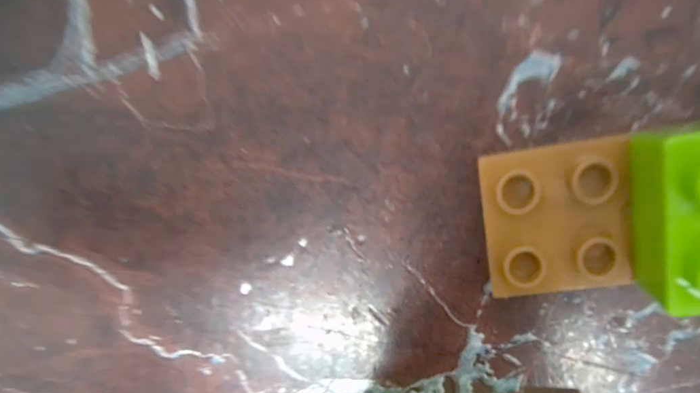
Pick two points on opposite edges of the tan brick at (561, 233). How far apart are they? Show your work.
Actual span ≈ 3.1 cm
Opposite edges: (552, 145), (567, 290)
Span in the image = √((567 − 552)² + (290 − 145)²) = 146 px
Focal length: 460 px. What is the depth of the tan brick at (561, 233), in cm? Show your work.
Depth = focal length × actual span / span in the image = 460 × 3.1 / 146 = 9.8 cm
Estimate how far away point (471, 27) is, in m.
0.106
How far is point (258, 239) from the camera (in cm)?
12.6
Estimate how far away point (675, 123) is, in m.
0.105
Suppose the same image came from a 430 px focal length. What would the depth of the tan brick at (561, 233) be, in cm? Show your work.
Depth = focal length × actual span / span in the image = 430 × 3.1 / 146 = 9.1 cm
